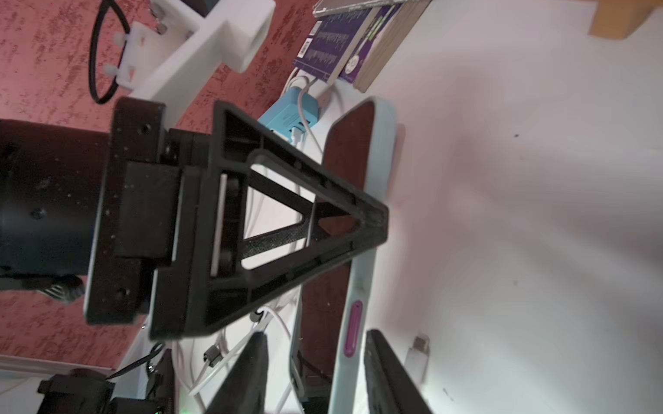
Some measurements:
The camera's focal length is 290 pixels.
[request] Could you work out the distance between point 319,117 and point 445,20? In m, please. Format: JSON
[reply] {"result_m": 0.174}
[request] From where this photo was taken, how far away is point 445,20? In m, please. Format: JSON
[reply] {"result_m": 0.264}
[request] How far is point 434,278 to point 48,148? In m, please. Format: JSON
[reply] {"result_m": 0.202}
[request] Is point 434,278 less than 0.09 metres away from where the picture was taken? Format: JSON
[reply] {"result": false}
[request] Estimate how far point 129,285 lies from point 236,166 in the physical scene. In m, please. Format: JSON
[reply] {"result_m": 0.045}
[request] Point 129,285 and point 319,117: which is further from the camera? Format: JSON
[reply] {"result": "point 319,117"}
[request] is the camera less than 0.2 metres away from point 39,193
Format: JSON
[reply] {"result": true}
